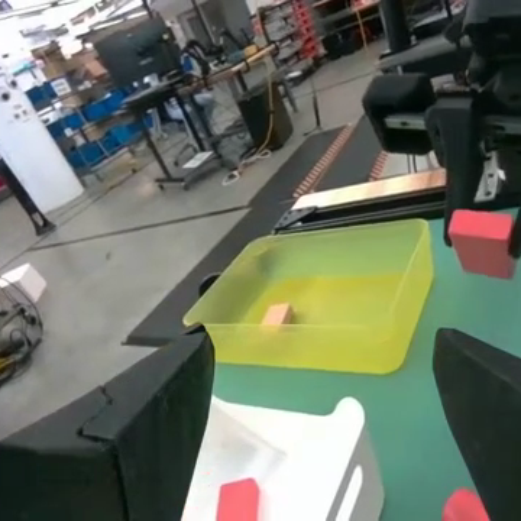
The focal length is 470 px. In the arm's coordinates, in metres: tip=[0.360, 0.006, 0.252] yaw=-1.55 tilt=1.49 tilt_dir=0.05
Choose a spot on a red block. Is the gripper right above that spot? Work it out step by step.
Red block: at (479, 229)
Spot straight below the gripper: below the picture
Error right in the picture ≈ 0.080 m
Error up in the picture ≈ 0.136 m
Picture right, in the arm's axes = (cos(yaw), sin(yaw)) = (cos(-1.55), sin(-1.55)) = (0.021, -1.000)
Picture up, in the arm's axes = (-sin(yaw), cos(yaw)) = (1.000, 0.021)
Move = error right * picture right + error up * picture up = 0.080 * (0.021, -1.000) + 0.136 * (1.000, 0.021) = (0.138, -0.077) m
Goal = tip + move = (0.360, 0.006) + (0.138, -0.077) = (0.498, -0.071) m
Distance to move = sqrt(0.138^2 + (-0.077)^2) = 0.158 m
Lined up (within 0.02 m)? 0.158 >= 0.02, so no
